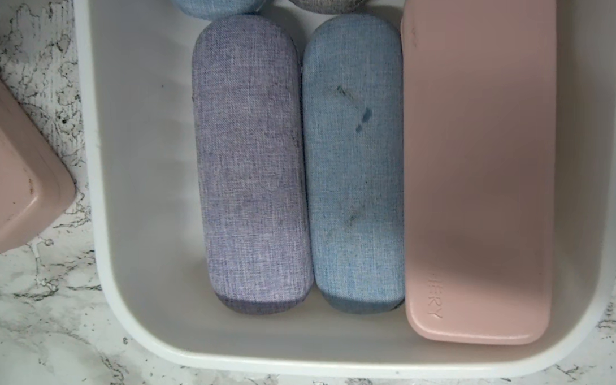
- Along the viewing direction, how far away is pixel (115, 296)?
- 21.0 centimeters.
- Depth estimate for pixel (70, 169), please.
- 29.9 centimeters.
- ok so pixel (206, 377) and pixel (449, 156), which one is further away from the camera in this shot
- Pixel (206, 377).
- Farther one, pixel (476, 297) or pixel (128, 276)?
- Pixel (128, 276).
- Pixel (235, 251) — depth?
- 22.6 centimeters.
